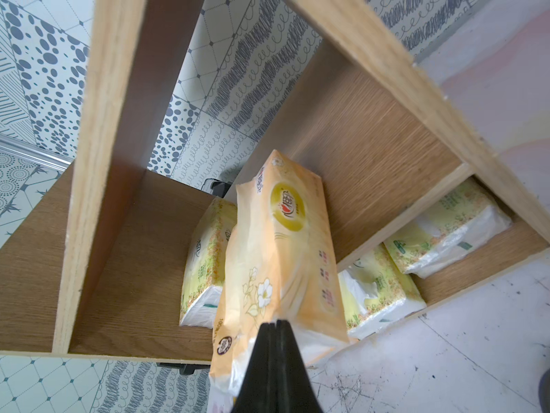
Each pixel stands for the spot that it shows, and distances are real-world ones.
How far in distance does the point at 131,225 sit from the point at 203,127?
0.314m

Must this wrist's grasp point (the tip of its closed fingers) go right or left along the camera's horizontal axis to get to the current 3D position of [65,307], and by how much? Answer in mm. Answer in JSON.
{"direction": "left", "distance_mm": 142}

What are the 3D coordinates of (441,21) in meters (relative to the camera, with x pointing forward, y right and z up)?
(0.362, 0.263, 0.271)

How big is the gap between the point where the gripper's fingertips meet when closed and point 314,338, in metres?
0.026

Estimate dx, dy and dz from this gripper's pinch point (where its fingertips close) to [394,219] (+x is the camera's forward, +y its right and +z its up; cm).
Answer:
(4.1, 7.1, 4.2)

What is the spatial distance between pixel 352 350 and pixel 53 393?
652mm

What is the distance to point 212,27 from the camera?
38.2 centimetres

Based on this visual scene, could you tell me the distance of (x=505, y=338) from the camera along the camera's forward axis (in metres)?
0.206

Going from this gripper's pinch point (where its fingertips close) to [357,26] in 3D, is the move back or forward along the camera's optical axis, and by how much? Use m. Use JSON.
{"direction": "back", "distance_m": 0.027}

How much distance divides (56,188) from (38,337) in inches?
6.67

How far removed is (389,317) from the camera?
0.242 metres

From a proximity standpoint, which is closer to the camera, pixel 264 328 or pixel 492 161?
pixel 264 328

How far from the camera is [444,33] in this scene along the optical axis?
1.174 feet

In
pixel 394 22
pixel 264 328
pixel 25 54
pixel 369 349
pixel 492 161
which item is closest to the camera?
pixel 264 328

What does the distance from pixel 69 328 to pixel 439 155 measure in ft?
0.907

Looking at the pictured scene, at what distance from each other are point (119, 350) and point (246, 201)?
0.663 feet

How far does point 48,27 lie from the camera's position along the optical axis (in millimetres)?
390

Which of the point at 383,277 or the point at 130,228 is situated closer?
the point at 383,277

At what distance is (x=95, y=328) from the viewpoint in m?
0.230

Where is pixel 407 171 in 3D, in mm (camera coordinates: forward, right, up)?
(138, 79, 20)

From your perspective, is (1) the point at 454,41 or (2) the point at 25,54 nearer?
(1) the point at 454,41

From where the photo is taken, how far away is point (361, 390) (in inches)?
11.62

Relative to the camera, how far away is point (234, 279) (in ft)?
0.494

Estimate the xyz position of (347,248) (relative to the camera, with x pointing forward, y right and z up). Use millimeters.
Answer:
(159, 49, -26)

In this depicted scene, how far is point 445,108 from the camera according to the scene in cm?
9.2

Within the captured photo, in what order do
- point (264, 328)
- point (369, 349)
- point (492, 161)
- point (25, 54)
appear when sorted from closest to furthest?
point (264, 328), point (492, 161), point (369, 349), point (25, 54)

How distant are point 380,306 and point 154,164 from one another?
0.669 m
